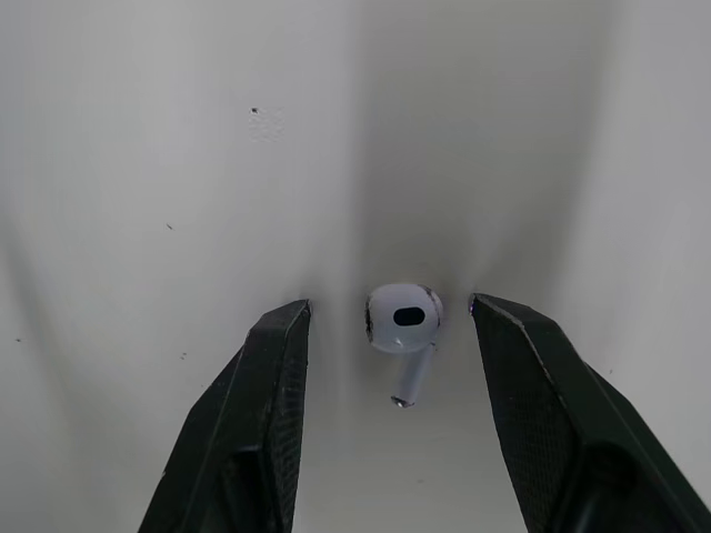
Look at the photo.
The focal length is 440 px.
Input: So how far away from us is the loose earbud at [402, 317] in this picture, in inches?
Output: 4.0 in
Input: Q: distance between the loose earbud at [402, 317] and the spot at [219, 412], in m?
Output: 0.050 m
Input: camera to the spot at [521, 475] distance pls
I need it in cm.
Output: 7.7 cm
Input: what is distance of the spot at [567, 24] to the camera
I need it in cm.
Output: 8.2 cm
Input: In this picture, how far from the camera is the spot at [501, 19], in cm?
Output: 8.1 cm
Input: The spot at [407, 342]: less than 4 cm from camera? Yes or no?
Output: No
